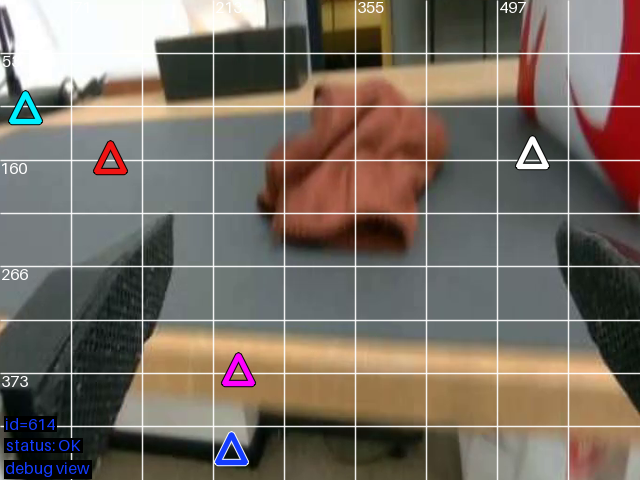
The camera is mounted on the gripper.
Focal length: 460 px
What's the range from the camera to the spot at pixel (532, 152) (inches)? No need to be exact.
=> ~15 inches
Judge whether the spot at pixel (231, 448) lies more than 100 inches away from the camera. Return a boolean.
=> False
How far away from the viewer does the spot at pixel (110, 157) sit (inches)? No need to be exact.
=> ~20 inches
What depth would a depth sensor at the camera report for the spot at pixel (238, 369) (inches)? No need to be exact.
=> ~8 inches
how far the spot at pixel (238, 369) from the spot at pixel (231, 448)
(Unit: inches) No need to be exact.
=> ~42 inches
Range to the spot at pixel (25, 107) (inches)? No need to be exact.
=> ~31 inches
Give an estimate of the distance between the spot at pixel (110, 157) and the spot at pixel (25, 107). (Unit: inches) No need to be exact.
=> ~16 inches
